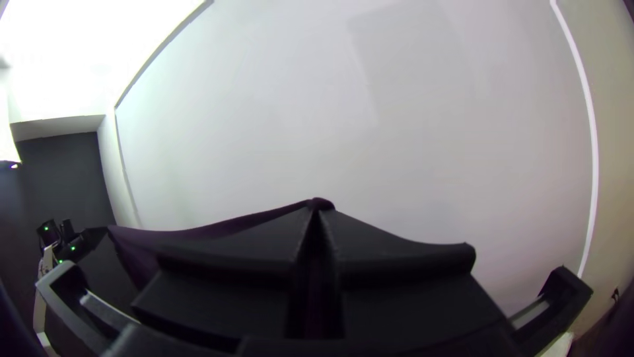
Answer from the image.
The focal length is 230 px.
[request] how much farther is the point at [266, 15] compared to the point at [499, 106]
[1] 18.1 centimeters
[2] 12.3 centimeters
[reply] [1]
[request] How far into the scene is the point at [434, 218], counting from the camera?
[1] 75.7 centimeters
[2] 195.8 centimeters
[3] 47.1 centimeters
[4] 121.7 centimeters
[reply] [3]
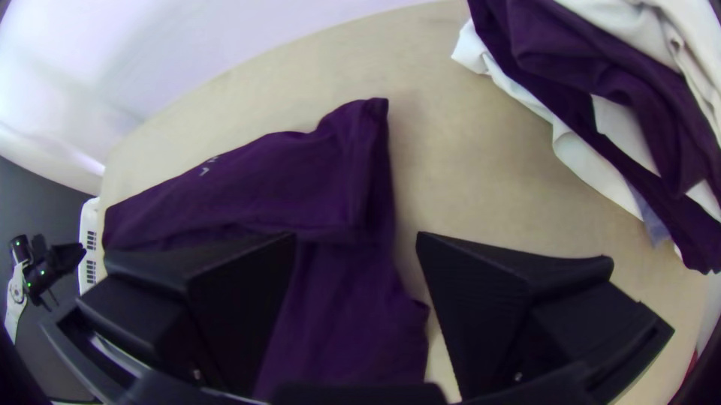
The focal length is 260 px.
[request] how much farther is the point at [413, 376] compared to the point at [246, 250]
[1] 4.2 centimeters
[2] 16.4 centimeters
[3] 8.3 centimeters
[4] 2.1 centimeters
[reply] [3]
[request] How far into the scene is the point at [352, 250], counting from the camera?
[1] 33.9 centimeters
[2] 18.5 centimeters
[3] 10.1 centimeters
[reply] [2]
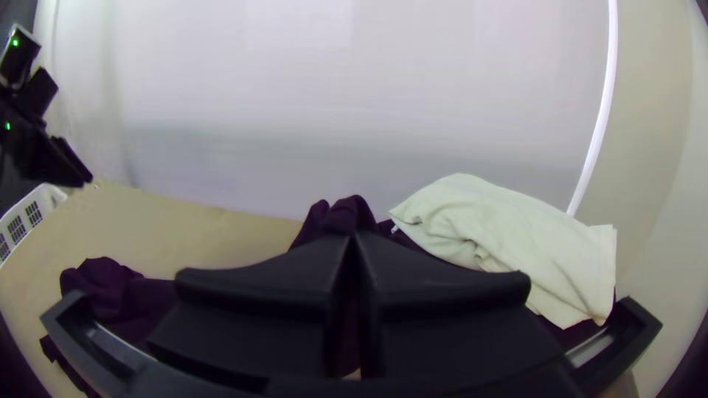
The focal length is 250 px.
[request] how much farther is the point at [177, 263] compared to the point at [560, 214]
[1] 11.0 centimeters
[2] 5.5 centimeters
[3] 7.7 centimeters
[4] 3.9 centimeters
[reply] [3]
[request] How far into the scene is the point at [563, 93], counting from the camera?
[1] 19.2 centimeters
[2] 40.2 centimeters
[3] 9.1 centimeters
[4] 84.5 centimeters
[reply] [2]
